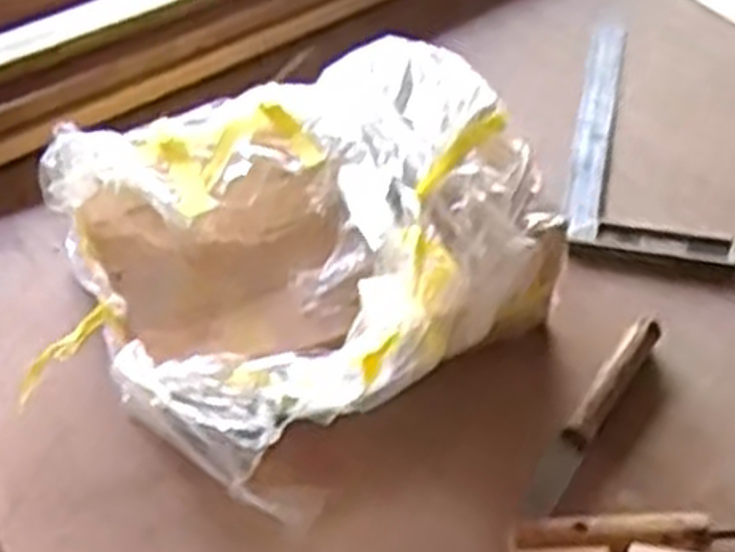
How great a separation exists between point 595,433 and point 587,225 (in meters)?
0.189

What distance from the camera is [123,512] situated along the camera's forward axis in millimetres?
744

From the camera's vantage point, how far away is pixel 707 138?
986 mm

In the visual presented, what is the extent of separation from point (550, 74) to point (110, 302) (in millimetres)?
470

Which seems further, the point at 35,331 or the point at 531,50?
the point at 531,50

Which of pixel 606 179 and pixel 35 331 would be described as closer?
pixel 35 331

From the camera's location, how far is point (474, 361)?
0.837 meters

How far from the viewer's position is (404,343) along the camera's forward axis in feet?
2.339

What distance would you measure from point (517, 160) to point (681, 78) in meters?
0.300

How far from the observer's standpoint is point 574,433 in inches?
30.45

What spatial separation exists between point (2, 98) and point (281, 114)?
0.286m

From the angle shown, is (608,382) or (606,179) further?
(606,179)

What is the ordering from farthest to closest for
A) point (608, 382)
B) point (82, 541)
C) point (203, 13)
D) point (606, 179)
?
point (203, 13), point (606, 179), point (608, 382), point (82, 541)

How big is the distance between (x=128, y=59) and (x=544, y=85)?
14.95 inches

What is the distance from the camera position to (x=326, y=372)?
706 mm

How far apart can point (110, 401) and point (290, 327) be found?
0.142 m

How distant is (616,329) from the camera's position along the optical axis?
32.91 inches

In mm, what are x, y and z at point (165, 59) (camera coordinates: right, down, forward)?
(-189, -202, 1018)

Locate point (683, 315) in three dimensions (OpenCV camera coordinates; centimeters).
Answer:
(22.9, 2.8, 84.5)

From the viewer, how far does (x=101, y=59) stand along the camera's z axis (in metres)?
1.001

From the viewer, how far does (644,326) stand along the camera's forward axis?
0.831 metres

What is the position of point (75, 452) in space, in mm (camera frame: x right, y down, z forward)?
(-206, 125, 770)

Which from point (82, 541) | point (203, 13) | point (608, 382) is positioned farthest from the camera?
point (203, 13)
